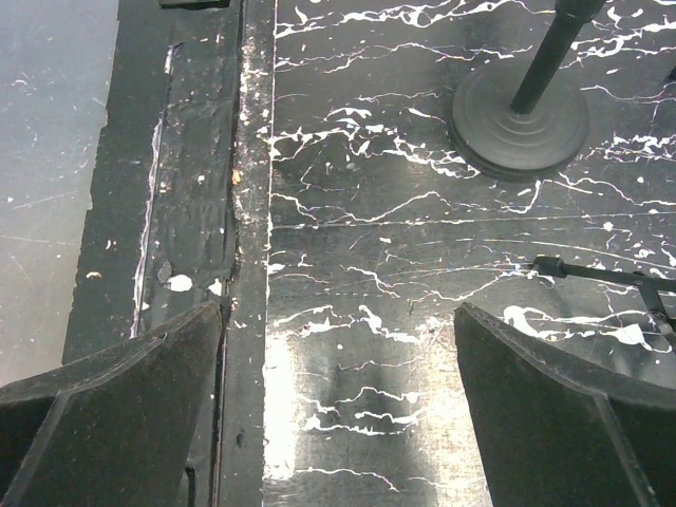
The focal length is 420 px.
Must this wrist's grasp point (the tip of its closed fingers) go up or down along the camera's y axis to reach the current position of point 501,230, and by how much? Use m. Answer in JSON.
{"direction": "up", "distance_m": 0.040}

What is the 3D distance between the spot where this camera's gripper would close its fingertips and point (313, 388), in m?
0.156

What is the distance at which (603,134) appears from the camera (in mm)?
330

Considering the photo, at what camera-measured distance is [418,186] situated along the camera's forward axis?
32.8cm

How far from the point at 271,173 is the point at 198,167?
0.066 metres

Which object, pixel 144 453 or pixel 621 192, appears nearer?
pixel 144 453

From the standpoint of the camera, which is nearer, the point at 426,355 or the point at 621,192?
the point at 426,355

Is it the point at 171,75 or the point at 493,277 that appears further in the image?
the point at 171,75

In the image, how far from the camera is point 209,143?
1.178 feet

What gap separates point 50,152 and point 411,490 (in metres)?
0.401

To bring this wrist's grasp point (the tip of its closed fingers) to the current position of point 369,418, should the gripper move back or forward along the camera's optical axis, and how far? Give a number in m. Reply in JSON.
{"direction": "forward", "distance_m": 0.129}

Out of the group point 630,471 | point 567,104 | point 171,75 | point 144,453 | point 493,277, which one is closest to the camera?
point 630,471

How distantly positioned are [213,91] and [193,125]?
3.9cm

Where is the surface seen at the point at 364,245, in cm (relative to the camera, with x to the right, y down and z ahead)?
(2.0, -0.9, 31.6)

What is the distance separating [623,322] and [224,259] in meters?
0.295

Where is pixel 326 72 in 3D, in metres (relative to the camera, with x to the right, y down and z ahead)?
(-0.010, -0.165, 0.368)

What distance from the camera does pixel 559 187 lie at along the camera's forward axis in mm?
319

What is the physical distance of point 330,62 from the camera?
371mm

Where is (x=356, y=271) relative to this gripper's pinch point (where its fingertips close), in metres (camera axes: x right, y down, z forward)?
(0.015, -0.009, 0.161)

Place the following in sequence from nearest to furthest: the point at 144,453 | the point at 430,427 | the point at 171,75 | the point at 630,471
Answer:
the point at 630,471, the point at 144,453, the point at 430,427, the point at 171,75

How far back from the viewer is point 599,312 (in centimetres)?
28.8

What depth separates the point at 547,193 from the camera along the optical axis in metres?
0.318

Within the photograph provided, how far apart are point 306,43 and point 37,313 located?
1.056ft

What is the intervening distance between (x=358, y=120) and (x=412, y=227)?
106 mm

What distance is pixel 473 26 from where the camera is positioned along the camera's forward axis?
37.1cm

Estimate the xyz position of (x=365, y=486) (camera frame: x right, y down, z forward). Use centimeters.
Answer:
(1.8, 14.8, 26.6)

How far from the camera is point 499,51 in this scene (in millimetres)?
362
